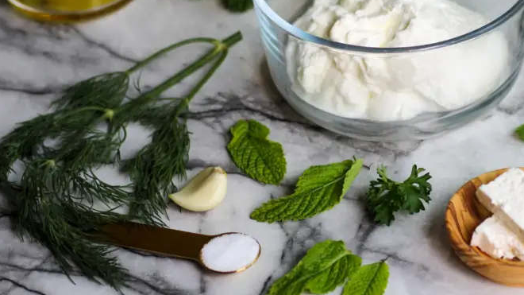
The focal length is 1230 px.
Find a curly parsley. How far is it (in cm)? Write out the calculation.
Location: (397, 195)
Edges: (366, 206), (429, 184)
Apparent span = sqrt((429 - 366)**2 + (206 - 184)**2) = 67 px
True span ~ 3.6 cm
Depth = focal length * true span / apparent span = 1230 * 3.6 / 67 = 66.1 cm
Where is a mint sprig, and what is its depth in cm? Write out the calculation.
Location: (329, 278)
Edges: (270, 286), (387, 274)
Apparent span = sqrt((387 - 270)**2 + (286 - 274)**2) = 118 px
True span ~ 6.0 cm
Depth = focal length * true span / apparent span = 1230 * 6.0 / 118 = 62.5 cm
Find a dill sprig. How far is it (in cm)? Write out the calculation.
Location: (94, 145)
Edges: (28, 235), (236, 32)
Apparent span = sqrt((236 - 28)**2 + (235 - 32)**2) = 291 px
True span ~ 16.2 cm
Depth = focal length * true span / apparent span = 1230 * 16.2 / 291 = 68.5 cm
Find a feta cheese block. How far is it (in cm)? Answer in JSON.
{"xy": [523, 207], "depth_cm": 61.7}
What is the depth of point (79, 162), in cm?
68.0
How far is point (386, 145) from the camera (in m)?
0.71
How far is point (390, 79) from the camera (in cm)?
65.9
